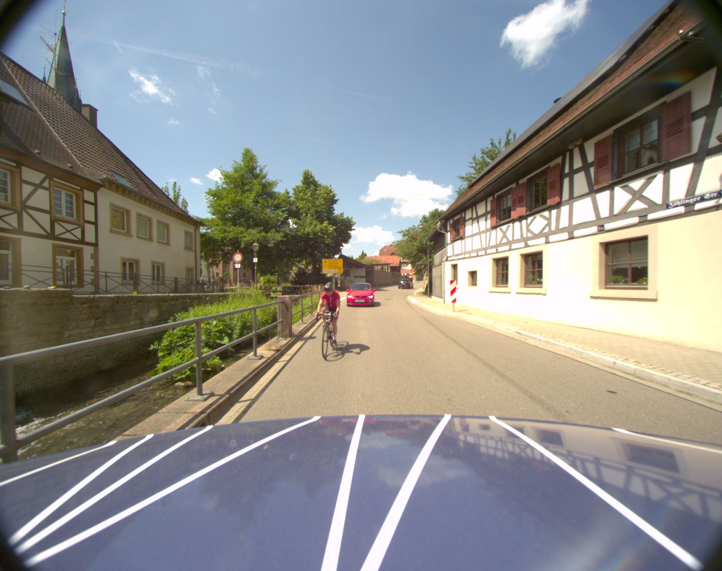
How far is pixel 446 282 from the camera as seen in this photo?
15.4 metres

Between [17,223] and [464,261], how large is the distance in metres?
19.0

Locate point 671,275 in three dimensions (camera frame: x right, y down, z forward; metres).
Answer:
(6.08, -0.25, 4.99)

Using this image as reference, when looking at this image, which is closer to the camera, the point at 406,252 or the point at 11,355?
the point at 11,355

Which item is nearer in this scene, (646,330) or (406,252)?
(646,330)

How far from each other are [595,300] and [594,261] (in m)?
0.98

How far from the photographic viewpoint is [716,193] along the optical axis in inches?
177

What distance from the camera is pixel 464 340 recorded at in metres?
6.90

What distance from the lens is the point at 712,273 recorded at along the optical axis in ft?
14.5

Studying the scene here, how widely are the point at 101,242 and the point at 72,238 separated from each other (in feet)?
4.66

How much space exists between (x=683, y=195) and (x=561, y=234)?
2.71 m

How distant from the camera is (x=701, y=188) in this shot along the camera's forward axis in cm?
466

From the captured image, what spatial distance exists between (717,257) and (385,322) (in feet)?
25.9

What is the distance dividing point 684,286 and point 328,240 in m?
25.0

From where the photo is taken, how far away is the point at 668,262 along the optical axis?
16.5 ft

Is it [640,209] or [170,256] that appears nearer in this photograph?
[640,209]

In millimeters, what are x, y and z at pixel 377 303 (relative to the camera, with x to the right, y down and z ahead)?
(1075, 1079, 17909)

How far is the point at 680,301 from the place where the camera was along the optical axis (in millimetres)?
4852

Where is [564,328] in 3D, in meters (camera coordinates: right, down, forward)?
(5.82, 1.16, 7.30)

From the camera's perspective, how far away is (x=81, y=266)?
475 inches

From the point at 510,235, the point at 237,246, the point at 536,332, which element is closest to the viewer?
the point at 536,332

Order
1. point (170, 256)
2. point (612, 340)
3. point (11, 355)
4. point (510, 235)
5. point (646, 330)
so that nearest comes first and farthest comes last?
point (11, 355) → point (646, 330) → point (612, 340) → point (510, 235) → point (170, 256)

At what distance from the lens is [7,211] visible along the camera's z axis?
30.7 feet
